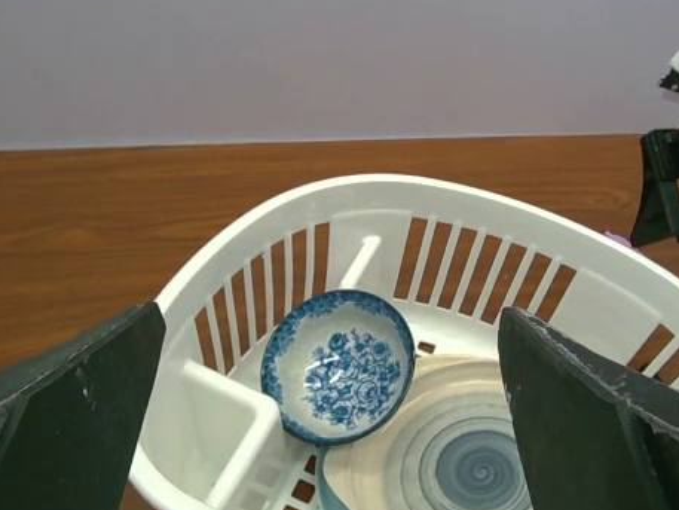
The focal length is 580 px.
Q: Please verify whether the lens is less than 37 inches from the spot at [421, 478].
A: Yes
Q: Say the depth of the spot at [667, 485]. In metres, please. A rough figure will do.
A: 0.07
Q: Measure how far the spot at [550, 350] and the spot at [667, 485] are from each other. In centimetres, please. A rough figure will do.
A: 4
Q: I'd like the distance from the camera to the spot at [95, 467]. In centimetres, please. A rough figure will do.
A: 11
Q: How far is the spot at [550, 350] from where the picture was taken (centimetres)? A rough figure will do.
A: 11
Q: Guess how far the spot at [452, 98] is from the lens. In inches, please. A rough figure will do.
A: 31
